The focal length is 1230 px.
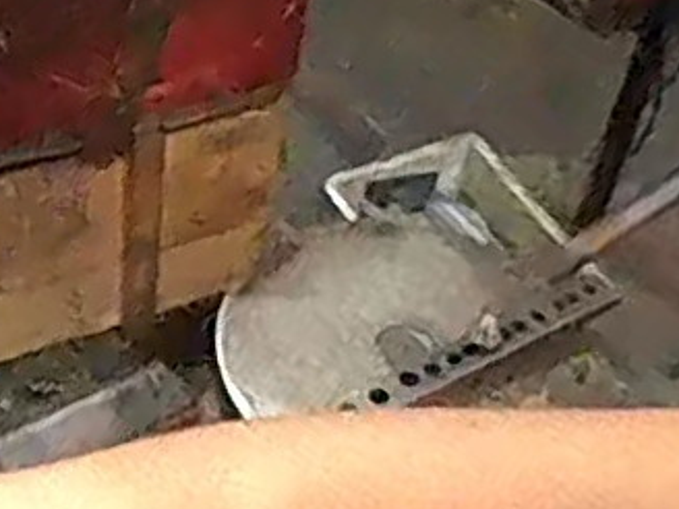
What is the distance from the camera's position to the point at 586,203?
84.97 inches

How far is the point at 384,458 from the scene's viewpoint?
0.33m

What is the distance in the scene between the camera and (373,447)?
335mm

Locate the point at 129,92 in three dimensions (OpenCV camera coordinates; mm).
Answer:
(-116, -90, 666)

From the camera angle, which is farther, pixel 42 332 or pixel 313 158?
pixel 313 158

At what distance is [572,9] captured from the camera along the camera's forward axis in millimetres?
2685

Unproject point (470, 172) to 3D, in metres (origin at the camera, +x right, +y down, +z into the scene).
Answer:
(0.092, -0.059, 0.903)

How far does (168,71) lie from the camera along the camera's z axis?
0.67m

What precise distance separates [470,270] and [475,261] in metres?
0.01

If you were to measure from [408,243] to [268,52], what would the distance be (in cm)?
13.1

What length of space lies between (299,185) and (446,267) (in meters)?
0.29

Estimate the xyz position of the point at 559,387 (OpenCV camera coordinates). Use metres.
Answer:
(0.106, 0.065, 0.630)

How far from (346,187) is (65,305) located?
0.23 metres

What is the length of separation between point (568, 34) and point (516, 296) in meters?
1.94

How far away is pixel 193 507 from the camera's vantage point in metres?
0.33

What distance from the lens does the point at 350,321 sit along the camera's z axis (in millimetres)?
646

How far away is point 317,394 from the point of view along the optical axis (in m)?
0.60

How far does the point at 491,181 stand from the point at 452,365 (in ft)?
1.00

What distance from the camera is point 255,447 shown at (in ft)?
1.12
